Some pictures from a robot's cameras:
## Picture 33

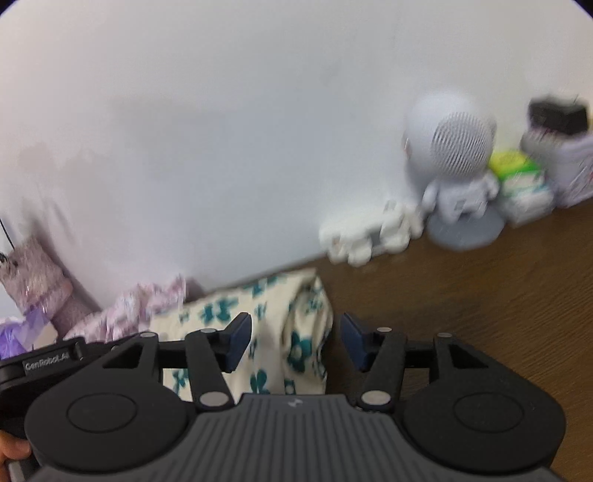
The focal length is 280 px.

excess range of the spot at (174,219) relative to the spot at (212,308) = 120 millimetres
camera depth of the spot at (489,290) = 160 millimetres
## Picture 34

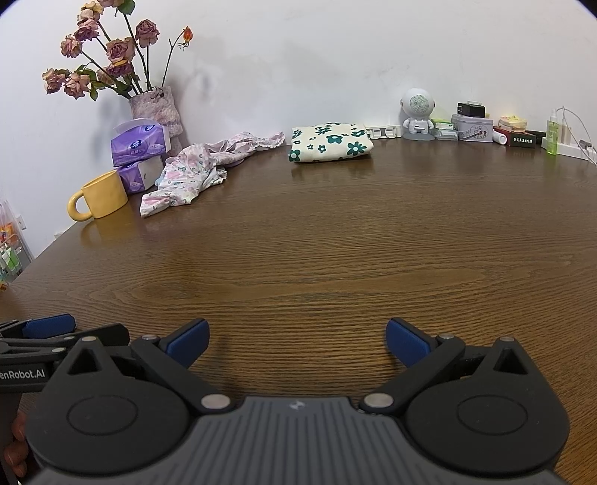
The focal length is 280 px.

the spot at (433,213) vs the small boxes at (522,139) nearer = the spot at (433,213)
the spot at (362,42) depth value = 525 millimetres
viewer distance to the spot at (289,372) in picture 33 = 137 millimetres
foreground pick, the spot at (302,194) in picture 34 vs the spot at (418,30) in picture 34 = the spot at (302,194) in picture 34
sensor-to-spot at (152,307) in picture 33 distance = 334 millimetres
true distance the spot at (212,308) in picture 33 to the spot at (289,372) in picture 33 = 86 millimetres
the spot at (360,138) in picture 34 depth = 462 millimetres
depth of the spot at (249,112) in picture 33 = 241 millimetres
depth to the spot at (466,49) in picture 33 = 172 millimetres
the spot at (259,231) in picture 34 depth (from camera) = 294 millimetres
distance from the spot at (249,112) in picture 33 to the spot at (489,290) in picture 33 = 256 millimetres
